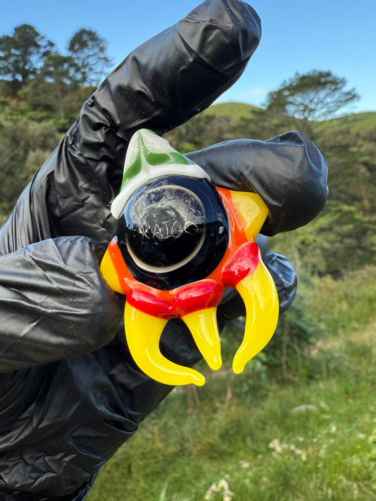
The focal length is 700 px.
What's the depth to the curved yellow tusk at (x=256, y=314)? Roughly is fine. Answer in a sentence.
The depth of the curved yellow tusk at (x=256, y=314) is 7 inches.
What's the depth to pixel (x=147, y=99)? Roughly is fine. Answer in a sentence.
The depth of pixel (x=147, y=99) is 8 inches.
What's the depth to the red glass lip? Roughly is fine. Answer in a sentence.
The depth of the red glass lip is 7 inches.
What's the depth to the monster glass pendant? Roughly is fine. Answer in a sentence.
The depth of the monster glass pendant is 7 inches.
What's the depth to the black glass eye? Roughly is fine. Answer in a sentence.
The depth of the black glass eye is 6 inches.
What's the depth to pixel (x=166, y=297)? Roughly is fine. Answer in a sentence.
The depth of pixel (x=166, y=297) is 7 inches.
I want to know how far pixel (x=220, y=235) is from the camera. Roughly is fine. Answer in a sentence.
The range from the camera to pixel (x=220, y=235) is 7 inches.
